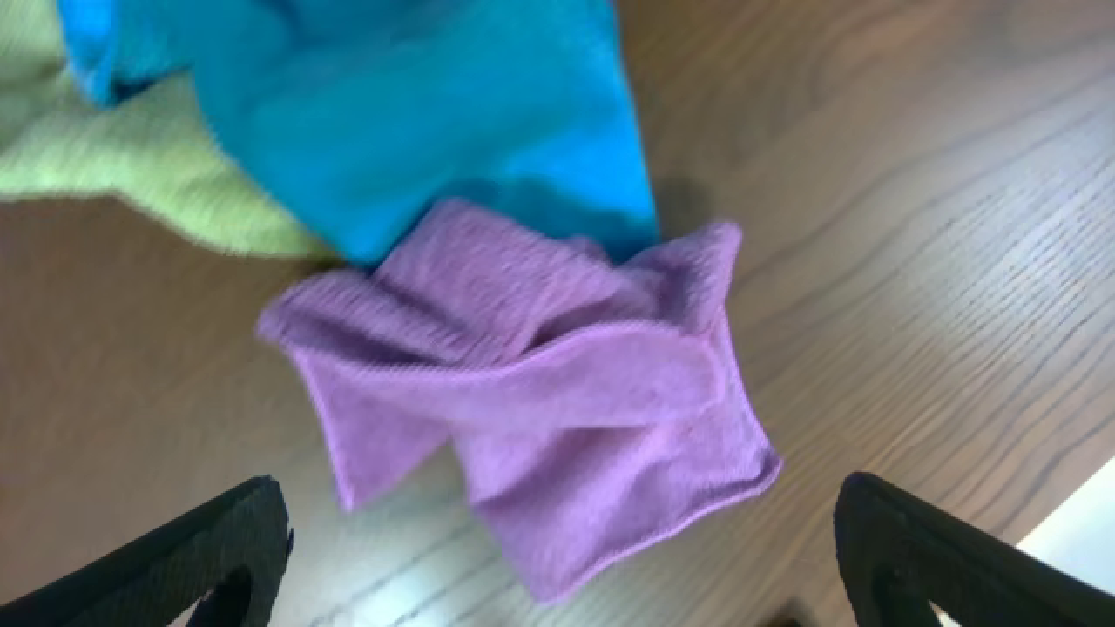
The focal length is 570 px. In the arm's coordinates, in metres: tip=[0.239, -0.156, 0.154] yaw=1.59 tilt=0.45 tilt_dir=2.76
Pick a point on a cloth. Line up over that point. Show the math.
Cloth: at (520, 350)
Spot straight below the gripper: (497, 408)
Error right in the picture ≈ 0.006 m
Error up in the picture ≈ 0.020 m
Picture right, in the arm's axes = (cos(yaw), sin(yaw)) = (cos(1.59), sin(1.59)) = (-0.019, 1.000)
Picture up, in the arm's axes = (-sin(yaw), cos(yaw)) = (-1.000, -0.019)
Move = error right · picture right + error up · picture up = 0.006 · (-0.019, 1.000) + 0.020 · (-1.000, -0.019) = (-0.020, 0.006) m
Goal = tip + move = (0.239, -0.156) + (-0.020, 0.006) = (0.219, -0.150) m
Length of the move = √((-0.020)² + 0.006²) = 0.021 m
Lined up before moving (within 0.02 m)? 0.021 ≥ 0.02, so no
